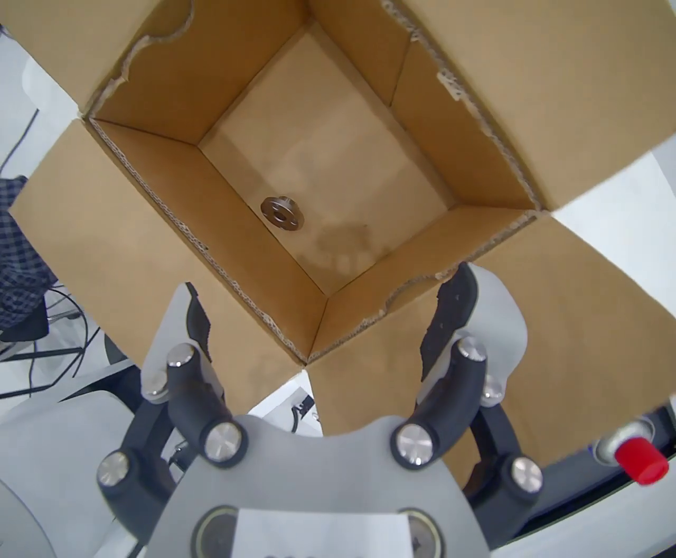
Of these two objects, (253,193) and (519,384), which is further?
(253,193)

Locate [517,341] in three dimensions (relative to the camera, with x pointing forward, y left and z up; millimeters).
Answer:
(79, -61, -24)

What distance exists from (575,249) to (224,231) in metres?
0.297

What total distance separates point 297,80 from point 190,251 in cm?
25.1

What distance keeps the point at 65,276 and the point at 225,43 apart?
272 millimetres

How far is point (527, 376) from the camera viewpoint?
14.0 centimetres

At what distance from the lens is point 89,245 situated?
0.213 meters

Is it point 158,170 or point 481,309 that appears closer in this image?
point 481,309

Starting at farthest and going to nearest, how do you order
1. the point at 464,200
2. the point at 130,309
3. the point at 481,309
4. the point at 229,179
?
the point at 229,179, the point at 464,200, the point at 130,309, the point at 481,309

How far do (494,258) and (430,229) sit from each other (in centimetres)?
13.8

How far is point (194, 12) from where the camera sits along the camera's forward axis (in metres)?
0.190

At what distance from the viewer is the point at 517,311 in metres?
0.084

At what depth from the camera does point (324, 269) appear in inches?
14.36

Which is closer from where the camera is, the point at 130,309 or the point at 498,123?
the point at 498,123

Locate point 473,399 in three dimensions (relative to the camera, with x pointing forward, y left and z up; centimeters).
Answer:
(6.7, -4.0, -3.6)

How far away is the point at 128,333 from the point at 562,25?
393mm

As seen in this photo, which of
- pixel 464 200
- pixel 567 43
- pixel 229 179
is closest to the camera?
pixel 567 43

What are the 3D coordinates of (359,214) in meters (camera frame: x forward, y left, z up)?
(0.338, -0.039, 0.071)

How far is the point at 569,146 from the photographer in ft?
0.477

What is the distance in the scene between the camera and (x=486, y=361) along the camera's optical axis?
0.074 m

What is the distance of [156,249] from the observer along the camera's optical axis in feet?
0.703

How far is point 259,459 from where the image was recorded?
55mm

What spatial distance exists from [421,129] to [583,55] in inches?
5.69
